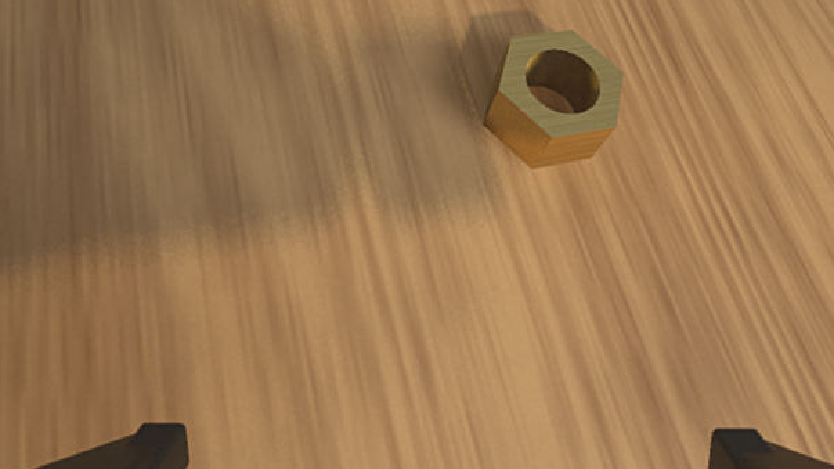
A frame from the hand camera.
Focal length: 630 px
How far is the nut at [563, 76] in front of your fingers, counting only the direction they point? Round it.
11 cm forward.
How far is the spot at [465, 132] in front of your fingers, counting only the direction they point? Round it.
10 cm forward.
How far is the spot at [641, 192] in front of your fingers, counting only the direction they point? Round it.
10 cm forward.
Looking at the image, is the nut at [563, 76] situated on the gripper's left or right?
It's right for the nut at [563, 76].
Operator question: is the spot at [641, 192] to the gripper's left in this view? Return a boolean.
false
